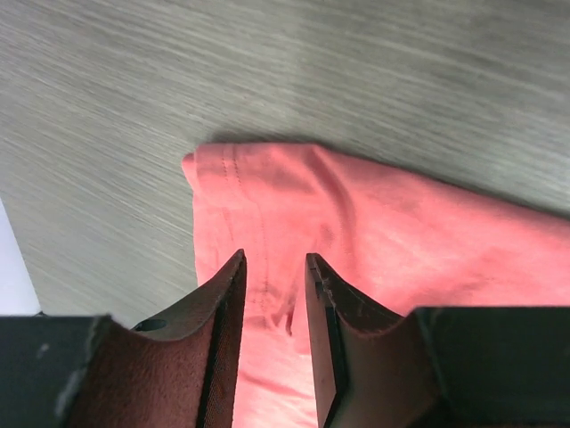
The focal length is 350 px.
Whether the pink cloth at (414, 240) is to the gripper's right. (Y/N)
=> Y.
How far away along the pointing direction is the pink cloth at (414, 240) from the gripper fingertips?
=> 1.7 centimeters.
